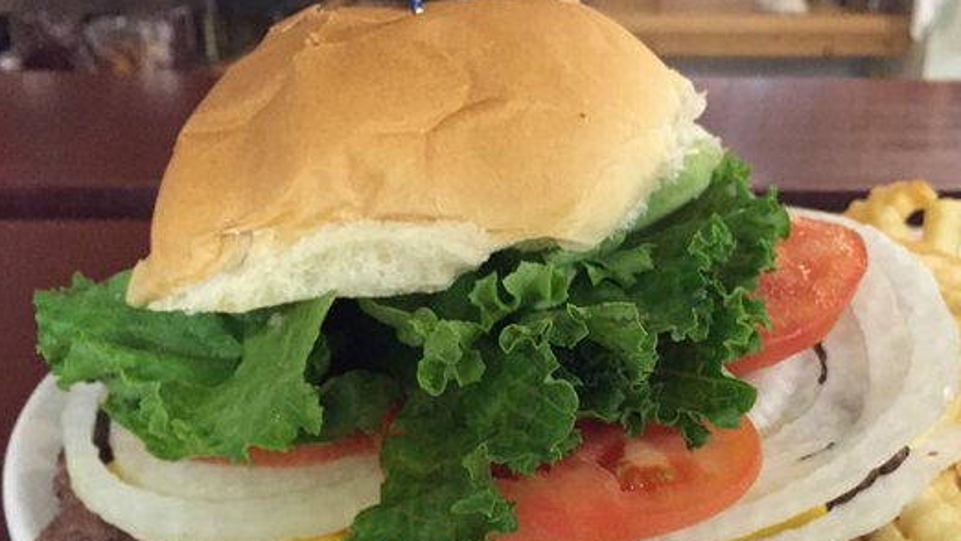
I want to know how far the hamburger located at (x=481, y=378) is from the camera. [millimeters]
Around 306 millimeters.
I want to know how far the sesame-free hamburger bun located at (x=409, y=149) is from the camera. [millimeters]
Around 311 millimeters.
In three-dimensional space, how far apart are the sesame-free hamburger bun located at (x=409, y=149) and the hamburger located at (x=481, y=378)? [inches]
Straight line: 1.7 inches.
